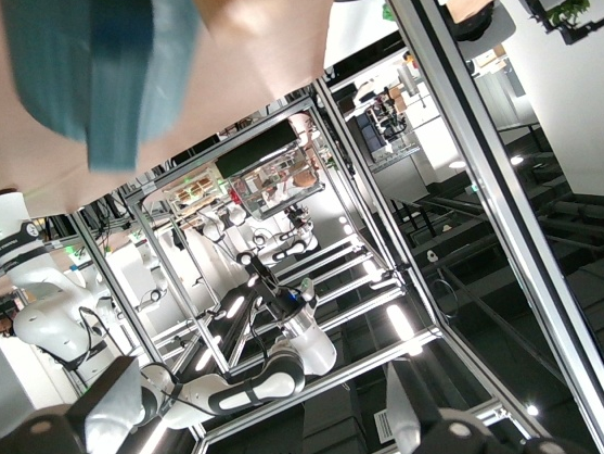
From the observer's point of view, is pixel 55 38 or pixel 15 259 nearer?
pixel 55 38

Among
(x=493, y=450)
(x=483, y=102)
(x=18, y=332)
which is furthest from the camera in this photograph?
(x=18, y=332)

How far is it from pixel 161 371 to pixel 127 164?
3.459ft

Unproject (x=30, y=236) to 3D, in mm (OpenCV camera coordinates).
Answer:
(-706, 24, 1070)

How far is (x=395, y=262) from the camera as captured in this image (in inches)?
76.68

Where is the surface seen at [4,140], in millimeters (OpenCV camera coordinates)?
(-576, -167, 792)

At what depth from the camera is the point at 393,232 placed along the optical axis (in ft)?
5.571

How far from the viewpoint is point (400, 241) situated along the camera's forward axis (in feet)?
5.550

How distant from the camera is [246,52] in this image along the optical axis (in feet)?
3.356

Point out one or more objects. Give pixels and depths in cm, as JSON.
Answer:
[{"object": "cup", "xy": [94, 49], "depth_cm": 17.0}]

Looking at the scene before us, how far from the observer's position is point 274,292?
107.5 centimetres

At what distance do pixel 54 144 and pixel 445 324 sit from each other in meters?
1.477

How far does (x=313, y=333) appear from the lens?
1.088 metres

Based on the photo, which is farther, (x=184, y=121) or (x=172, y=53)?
(x=184, y=121)

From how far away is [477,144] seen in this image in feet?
1.650

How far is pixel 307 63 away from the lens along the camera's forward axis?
1.416 metres

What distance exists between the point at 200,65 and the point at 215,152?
53.80 inches

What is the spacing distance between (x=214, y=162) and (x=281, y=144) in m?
0.415
